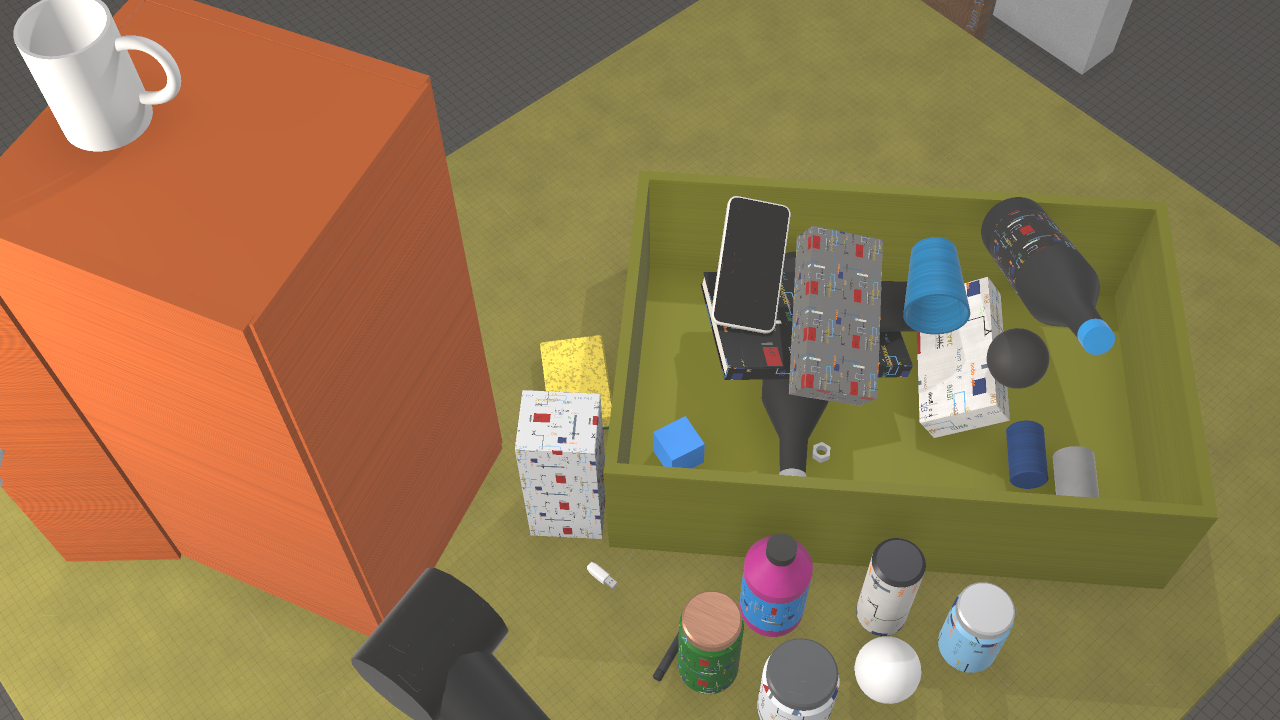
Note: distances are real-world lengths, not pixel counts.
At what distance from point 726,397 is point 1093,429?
42.5 cm

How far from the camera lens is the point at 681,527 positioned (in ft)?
4.639

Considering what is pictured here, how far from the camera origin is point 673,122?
1819 millimetres

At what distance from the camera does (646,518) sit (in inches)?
55.26

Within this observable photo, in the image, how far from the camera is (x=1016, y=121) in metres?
1.812

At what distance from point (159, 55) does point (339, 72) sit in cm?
14.2

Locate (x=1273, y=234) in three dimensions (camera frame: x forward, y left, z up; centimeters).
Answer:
(287.8, -136.9, 27.1)

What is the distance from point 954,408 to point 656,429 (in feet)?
1.113

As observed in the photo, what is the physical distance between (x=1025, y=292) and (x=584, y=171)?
649mm

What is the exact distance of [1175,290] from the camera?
1442 mm

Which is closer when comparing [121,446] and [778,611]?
[121,446]

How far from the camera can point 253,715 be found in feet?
4.496

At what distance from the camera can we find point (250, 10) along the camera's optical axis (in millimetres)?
3309

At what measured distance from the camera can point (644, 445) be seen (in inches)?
60.50

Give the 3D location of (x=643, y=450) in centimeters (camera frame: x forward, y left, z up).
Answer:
(153.3, -0.4, -10.4)

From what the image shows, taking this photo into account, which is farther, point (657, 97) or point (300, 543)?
point (657, 97)

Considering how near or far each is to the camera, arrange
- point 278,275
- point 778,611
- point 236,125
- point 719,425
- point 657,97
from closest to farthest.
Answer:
point 278,275 < point 236,125 < point 778,611 < point 719,425 < point 657,97
